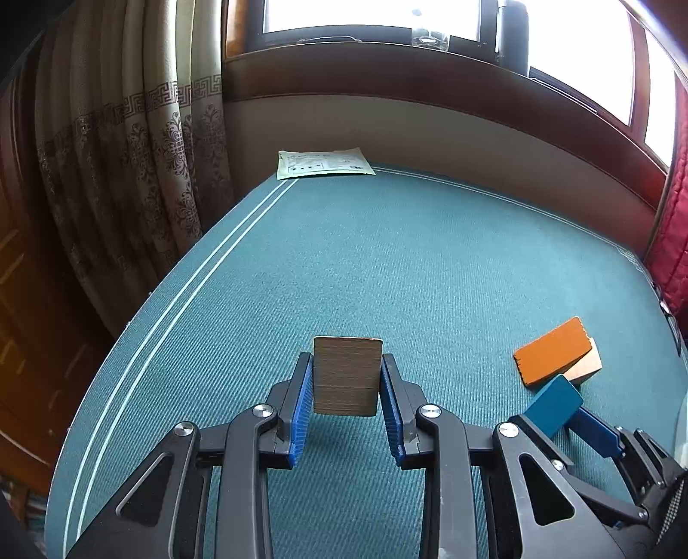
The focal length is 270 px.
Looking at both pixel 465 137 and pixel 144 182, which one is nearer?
pixel 465 137

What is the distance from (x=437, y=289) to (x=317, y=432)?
0.477ft

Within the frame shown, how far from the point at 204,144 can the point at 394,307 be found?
54.5cm

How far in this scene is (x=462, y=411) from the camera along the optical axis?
5.43 inches

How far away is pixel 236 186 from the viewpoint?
0.57 meters

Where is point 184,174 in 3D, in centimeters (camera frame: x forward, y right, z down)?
(43.7, -33.0, -24.2)

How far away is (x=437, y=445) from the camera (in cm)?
6.3

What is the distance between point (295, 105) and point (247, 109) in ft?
0.38

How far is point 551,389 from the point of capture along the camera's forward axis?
124mm

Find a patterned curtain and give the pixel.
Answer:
[130, 171]

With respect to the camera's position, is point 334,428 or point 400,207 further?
point 400,207

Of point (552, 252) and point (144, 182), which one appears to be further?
point (144, 182)

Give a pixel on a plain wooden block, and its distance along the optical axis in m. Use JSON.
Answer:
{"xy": [346, 374], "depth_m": 0.112}

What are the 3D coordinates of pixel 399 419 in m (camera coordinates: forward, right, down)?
(0.076, 0.018, 0.041)

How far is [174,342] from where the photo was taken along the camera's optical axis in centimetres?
16.0

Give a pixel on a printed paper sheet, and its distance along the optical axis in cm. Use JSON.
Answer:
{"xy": [325, 163], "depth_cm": 37.9}

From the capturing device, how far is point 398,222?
278mm

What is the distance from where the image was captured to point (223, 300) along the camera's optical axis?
0.19 metres

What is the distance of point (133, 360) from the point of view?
144 mm

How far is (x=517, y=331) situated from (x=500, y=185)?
0.37 metres

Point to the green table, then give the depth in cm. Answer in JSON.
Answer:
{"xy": [388, 257], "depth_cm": 23.5}
